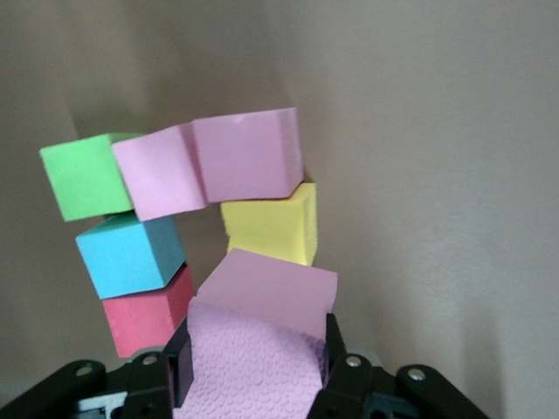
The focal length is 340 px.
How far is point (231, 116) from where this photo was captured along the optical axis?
0.746ft

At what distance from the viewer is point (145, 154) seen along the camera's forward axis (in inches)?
9.73

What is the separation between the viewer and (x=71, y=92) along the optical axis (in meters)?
0.307

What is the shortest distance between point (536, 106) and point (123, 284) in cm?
34.3

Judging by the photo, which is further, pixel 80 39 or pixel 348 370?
pixel 80 39

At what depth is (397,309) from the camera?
30.6cm

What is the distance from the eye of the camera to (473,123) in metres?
0.246

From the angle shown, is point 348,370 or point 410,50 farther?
point 410,50

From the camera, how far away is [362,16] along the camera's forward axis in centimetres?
24.1

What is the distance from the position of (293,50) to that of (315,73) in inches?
0.95

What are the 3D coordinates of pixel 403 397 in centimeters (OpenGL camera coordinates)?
(3.7, -5.7, -10.3)

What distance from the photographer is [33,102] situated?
319 mm

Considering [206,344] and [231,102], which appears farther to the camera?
[231,102]

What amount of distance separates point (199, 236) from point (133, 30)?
0.611 feet

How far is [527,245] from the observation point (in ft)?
0.869

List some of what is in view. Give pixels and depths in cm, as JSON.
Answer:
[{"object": "red block", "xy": [144, 314], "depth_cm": 29.1}, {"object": "held pink block", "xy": [262, 349], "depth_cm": 12.9}, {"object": "yellow block", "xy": [272, 228], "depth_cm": 24.5}]

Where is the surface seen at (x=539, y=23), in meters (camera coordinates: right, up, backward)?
(0.168, 0.125, -0.221)
